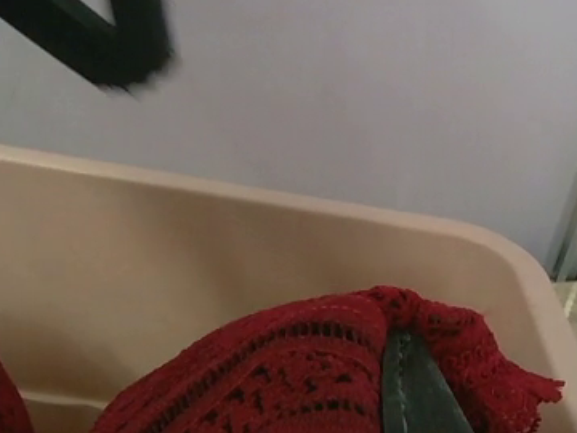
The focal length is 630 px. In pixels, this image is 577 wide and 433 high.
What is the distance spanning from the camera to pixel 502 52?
0.414 m

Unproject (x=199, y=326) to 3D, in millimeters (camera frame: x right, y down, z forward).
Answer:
(-33, 41, 252)

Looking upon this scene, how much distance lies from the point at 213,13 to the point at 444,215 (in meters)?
0.232

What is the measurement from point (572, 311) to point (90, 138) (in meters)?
0.349

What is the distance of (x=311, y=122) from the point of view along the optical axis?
40.9 centimetres

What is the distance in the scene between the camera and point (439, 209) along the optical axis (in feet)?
1.549

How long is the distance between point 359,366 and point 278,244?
0.511ft

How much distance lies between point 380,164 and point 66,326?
247 mm

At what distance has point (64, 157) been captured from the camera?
240 millimetres

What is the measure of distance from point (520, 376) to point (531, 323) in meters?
0.094

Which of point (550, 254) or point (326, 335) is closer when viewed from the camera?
point (326, 335)

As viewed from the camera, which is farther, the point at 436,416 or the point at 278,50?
the point at 278,50

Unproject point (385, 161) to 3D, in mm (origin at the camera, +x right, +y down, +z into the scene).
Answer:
(69, -39, 438)

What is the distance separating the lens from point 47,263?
24.6 cm

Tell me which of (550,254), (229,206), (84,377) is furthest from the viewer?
(550,254)

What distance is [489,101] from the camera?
1.420ft

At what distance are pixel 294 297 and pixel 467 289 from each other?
0.065 m

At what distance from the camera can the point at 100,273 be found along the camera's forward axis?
0.808 feet

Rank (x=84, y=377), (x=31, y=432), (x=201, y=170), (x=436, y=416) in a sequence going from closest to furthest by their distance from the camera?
(x=436, y=416), (x=31, y=432), (x=84, y=377), (x=201, y=170)

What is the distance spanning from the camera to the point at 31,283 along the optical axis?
250 mm

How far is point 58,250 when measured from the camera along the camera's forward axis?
0.800 feet

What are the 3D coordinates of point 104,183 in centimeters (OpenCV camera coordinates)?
(-6.4, -1.2, 23.2)

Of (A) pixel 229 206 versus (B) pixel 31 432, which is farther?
(A) pixel 229 206
